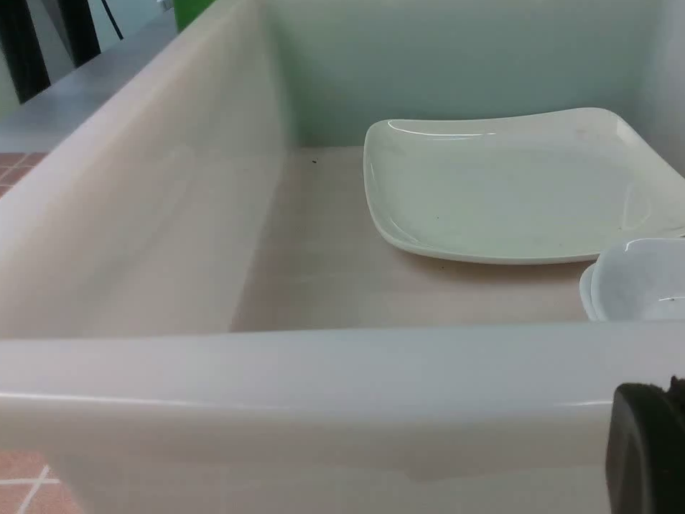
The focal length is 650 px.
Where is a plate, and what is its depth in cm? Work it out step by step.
Pixel: (528, 189)
Opposite edges: (367, 197), (684, 179)
Size in pixels = √((684 − 367)² + (197 − 179)²) = 318 px
Actual size ≈ 23.4 cm
Depth = focal length × actual size / size in pixels = 650 × 23.4 / 318 = 47.8 cm
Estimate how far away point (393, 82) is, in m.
0.570
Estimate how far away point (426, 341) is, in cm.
14.6
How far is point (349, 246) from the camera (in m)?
0.455
